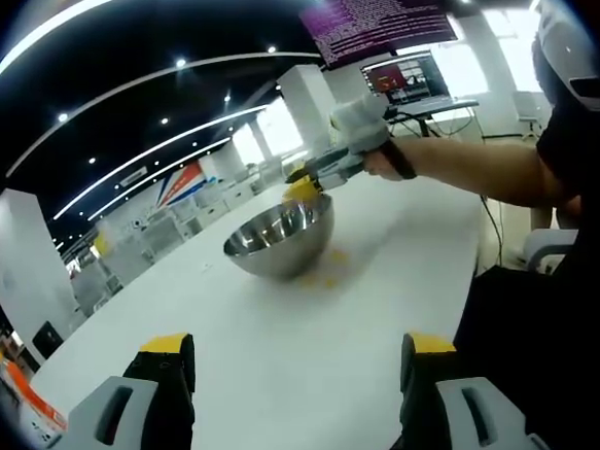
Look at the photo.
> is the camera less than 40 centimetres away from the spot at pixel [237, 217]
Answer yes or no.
No.
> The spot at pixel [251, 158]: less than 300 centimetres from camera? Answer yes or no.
No.
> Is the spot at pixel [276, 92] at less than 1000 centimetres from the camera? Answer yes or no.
Yes.
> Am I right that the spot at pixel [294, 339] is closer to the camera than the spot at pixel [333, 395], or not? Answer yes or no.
No.
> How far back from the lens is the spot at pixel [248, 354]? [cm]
Roughly 23.3 centimetres.
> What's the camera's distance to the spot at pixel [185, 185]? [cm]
Roughly 581.7 centimetres.
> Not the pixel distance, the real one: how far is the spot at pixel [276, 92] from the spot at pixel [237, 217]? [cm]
Roughly 494.1 centimetres.
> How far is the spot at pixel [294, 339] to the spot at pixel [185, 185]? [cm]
Roughly 666.5 centimetres.
